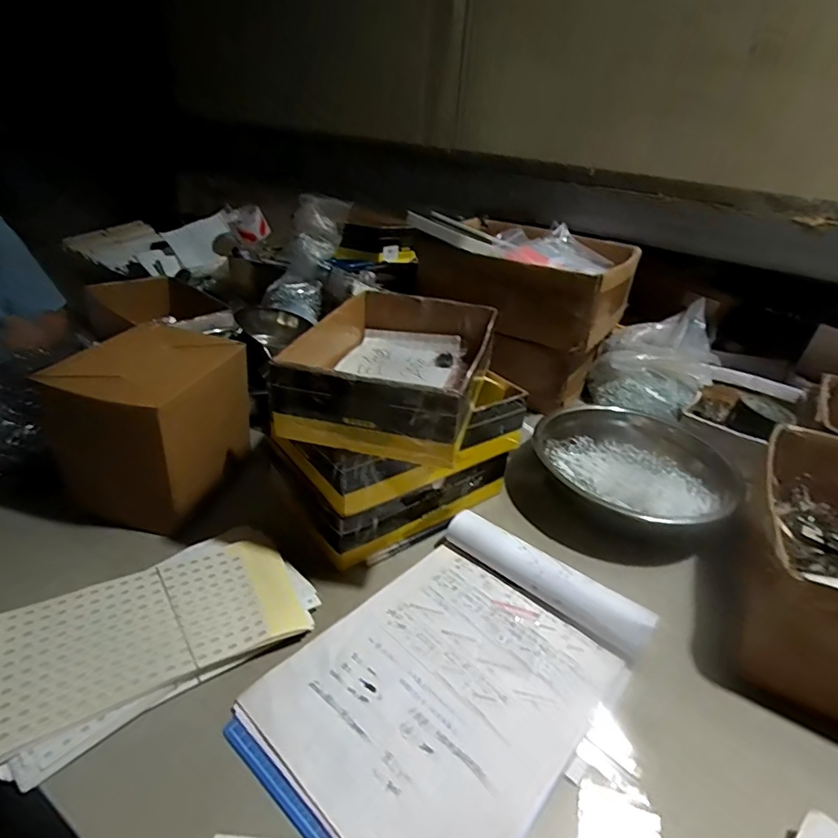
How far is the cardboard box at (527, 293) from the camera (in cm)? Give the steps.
Endpoints: (417, 288), (630, 293)
Real size ≈ 35.8 cm
Size in pixels = √((630 − 417)² + (293 − 288)²) = 213 px
Focal length ≈ 520 px
Distance = focal length × real size ÷ size in pixels = 520 × 35.8 ÷ 213 = 87.4 cm
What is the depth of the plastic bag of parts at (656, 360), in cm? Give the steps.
Endpoints: (587, 376), (711, 375)
Real size ≈ 21.0 cm
Size in pixels = √((711 − 587)² + (376 − 375)²) = 124 px
Distance = focal length × real size ÷ size in pixels = 520 × 21.0 ÷ 124 = 88.1 cm
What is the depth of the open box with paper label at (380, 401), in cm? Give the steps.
Endpoints: (270, 362), (474, 399)
Real size ≈ 21.9 cm
Size in pixels = √((474 − 270)² + (399 − 362)²) = 207 px
Distance = focal length × real size ÷ size in pixels = 520 × 21.9 ÷ 207 = 55.0 cm
